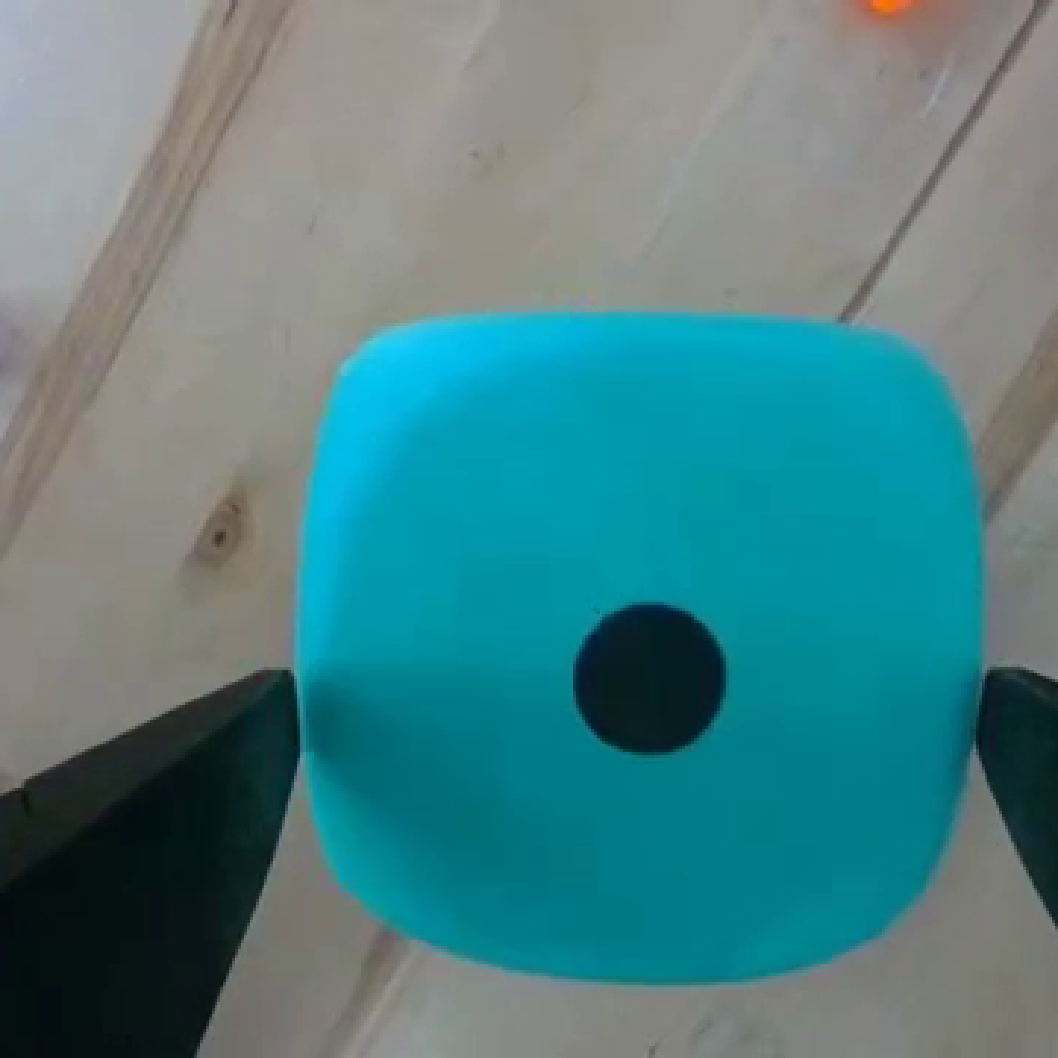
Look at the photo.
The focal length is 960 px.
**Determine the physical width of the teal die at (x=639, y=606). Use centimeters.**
It's about 7.7 cm across.

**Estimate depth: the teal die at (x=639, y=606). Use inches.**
Its depth is about 4.2 in.

